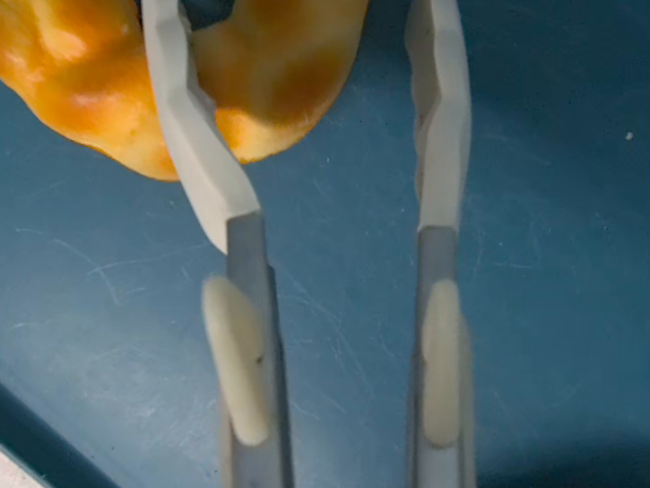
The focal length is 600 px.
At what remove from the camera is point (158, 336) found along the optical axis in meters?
0.197

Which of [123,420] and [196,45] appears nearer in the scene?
[196,45]

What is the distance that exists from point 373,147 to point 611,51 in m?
0.075

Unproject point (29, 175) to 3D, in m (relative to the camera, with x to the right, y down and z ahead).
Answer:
(-0.089, -0.018, 0.191)

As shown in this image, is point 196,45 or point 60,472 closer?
point 196,45

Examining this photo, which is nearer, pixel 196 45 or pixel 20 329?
pixel 196 45

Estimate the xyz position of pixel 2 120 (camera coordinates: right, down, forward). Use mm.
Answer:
(-95, -32, 189)

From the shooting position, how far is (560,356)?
19.7cm

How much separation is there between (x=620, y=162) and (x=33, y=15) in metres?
0.168

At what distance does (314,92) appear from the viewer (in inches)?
6.29

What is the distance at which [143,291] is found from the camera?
0.195m

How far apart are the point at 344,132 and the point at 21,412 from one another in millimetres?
137

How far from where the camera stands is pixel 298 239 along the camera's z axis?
0.192m

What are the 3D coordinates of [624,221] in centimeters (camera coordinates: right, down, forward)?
(9.5, -0.6, 19.1)

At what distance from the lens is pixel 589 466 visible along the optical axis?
202 millimetres

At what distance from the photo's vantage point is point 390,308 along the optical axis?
195 millimetres

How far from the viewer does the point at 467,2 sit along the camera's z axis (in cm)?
18.3

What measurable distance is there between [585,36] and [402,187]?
6.6 centimetres

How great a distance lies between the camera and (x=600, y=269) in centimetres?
19.3

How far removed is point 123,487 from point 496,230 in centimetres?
15.0
